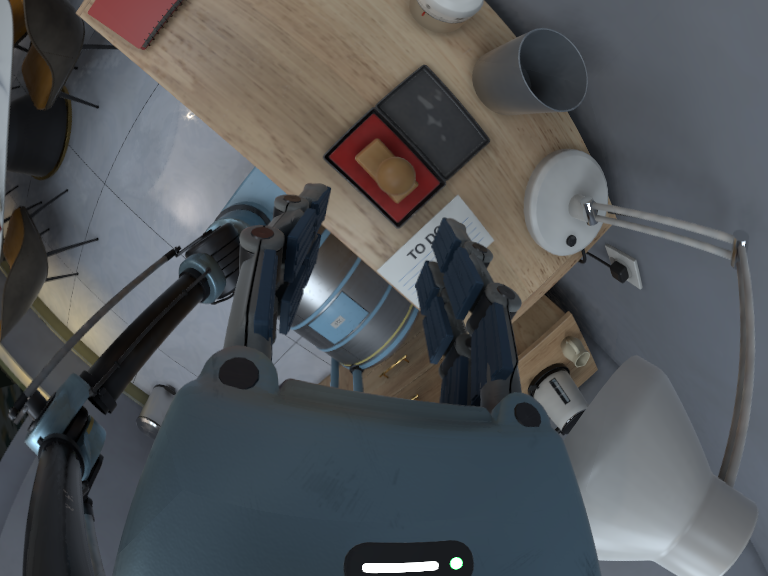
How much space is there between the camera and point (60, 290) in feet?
4.23

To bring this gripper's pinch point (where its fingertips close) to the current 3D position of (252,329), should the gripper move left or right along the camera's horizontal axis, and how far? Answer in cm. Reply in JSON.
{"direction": "left", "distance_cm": 2.6}

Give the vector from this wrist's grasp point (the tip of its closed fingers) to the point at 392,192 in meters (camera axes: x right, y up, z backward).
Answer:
(0.011, 0.059, -0.077)

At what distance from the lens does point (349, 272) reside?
2.792ft

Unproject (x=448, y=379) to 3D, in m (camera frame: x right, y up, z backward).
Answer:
(0.026, -0.037, -0.114)

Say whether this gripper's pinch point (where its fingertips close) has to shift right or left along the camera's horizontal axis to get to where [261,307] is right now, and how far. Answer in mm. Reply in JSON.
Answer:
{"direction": "left", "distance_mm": 24}

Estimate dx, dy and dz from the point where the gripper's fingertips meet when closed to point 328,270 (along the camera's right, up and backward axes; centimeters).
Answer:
(-15.1, 3.3, -67.6)

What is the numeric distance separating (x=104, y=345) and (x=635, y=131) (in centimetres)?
283.1

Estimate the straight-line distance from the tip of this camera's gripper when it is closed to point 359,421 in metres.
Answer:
0.11

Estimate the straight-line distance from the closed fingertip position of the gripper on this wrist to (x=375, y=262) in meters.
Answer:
0.19

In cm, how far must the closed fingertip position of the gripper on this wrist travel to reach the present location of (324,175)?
18.3

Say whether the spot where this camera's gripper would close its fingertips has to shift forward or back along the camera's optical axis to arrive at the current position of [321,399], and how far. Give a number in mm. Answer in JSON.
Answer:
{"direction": "back", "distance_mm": 95}

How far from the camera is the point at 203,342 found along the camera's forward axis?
5.385 feet

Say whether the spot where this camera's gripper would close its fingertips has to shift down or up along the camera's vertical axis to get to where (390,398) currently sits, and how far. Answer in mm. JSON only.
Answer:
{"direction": "down", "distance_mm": 39}

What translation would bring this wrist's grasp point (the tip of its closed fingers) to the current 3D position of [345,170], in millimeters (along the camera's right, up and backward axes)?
(-34, 100, -129)

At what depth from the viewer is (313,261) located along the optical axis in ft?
0.50

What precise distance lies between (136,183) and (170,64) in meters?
1.49

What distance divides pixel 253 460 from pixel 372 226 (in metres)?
0.30

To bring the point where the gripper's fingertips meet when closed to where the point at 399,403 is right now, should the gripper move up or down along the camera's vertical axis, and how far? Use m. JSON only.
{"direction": "down", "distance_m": 0.039}

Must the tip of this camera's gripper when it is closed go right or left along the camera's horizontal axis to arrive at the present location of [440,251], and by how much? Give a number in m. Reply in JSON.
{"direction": "right", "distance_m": 0.033}
